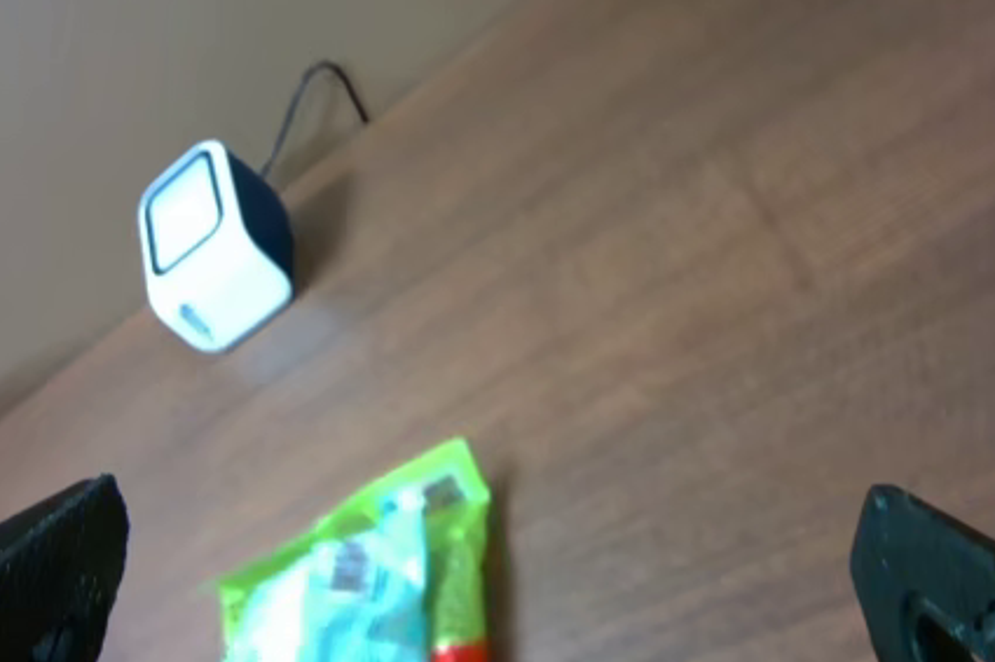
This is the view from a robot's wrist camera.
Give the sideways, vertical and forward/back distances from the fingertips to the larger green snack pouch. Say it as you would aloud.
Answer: left six centimetres, down fifteen centimetres and forward eleven centimetres
